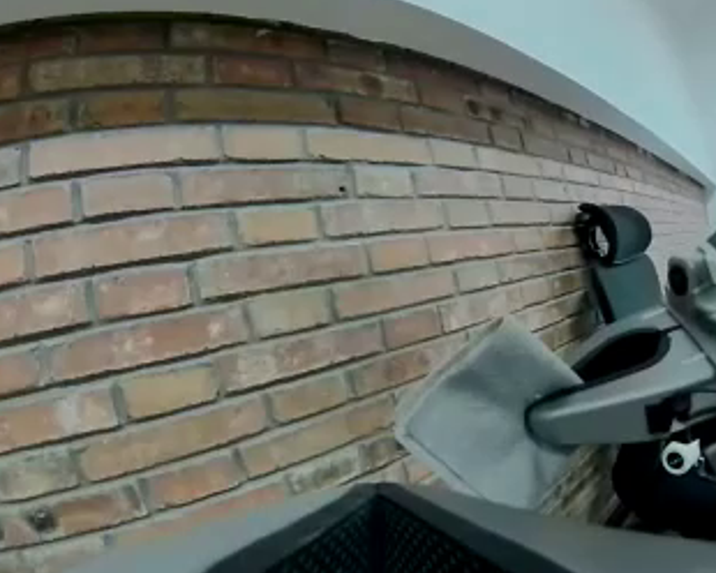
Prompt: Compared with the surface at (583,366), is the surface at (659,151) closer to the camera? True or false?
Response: False.

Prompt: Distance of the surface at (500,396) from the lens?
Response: It's roughly 183 millimeters from the lens.

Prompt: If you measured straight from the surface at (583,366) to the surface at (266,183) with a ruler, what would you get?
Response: 419 millimeters

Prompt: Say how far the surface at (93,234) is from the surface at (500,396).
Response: Around 437 millimeters, point to point.

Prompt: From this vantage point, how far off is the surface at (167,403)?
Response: Close to 367 millimeters.

